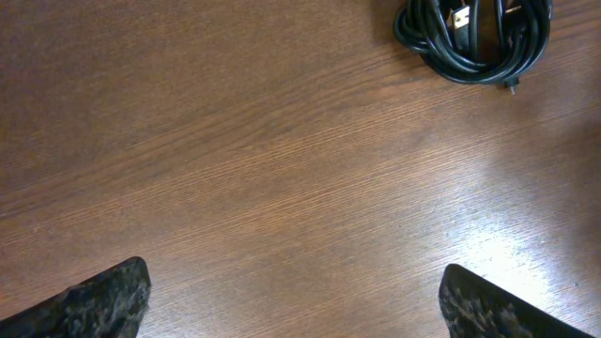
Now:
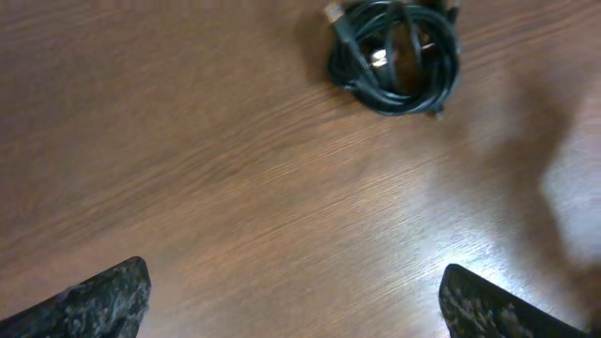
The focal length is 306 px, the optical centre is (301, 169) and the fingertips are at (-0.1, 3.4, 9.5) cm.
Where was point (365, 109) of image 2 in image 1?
[432, 75]
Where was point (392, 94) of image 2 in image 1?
[466, 60]
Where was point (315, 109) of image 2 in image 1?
[379, 71]
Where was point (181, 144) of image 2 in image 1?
[237, 96]
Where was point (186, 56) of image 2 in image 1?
[248, 3]
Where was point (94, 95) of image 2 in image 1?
[155, 38]
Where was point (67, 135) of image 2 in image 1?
[126, 77]
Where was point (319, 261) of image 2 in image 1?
[365, 229]
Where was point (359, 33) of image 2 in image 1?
out of view
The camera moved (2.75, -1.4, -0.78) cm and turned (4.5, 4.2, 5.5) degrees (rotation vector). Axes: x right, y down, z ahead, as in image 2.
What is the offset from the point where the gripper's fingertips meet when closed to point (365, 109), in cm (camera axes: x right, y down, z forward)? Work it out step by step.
In image 1: (432, 75)
Lens distortion: small
With the camera's turn undone = (432, 75) rotated by (-4.5, -4.2, -5.5) degrees = (396, 92)
Shift in x = 396 - 365 = 31 px
Pixels from centre = 396 - 301 = 95 px
Depth = (focal length * move right - pixels from centre * move ahead) / shift = (306 * 2.75 - 95 * (-0.78)) / 31 = (841.5 - (-74.1)) / 31 = 915.6 / 31 = 29.5 cm
Right of the camera = (x - centre x) * depth / focal length = (365 - 301) * 29.5 / 306 = 6.2 cm
Down from the camera = (y - centre y) * depth / focal length = (109 - 169) * 29.5 / 306 = -5.8 cm
From the fingertips = (right, down, depth) - fingertips = (6.2, -5.8, 29.5) - (-0.1, 3.4, 9.5) = (6.3, -9.2, 20.0) cm
Is that point where the fingertips would close? no
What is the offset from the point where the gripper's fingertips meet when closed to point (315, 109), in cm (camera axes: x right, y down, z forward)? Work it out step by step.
In image 1: (379, 71)
Lens distortion: small
With the camera's turn undone = (379, 71) rotated by (-4.5, -4.2, -5.5) degrees = (346, 92)
Shift in x = 346 - 315 = 31 px
Pixels from centre = 346 - 301 = 45 px
Depth = (focal length * move right - pixels from centre * move ahead) / shift = (306 * 2.75 - 45 * (-0.78)) / 31 = (841.5 - (-35.1)) / 31 = 876.6 / 31 = 28.3 cm
Right of the camera = (x - centre x) * depth / focal length = (315 - 301) * 28.3 / 306 = 1.3 cm
Down from the camera = (y - centre y) * depth / focal length = (109 - 169) * 28.3 / 306 = -5.5 cm
From the fingertips = (right, down, depth) - fingertips = (1.3, -5.5, 28.3) - (-0.1, 3.4, 9.5) = (1.4, -8.9, 18.8) cm
Is that point where the fingertips would close? no
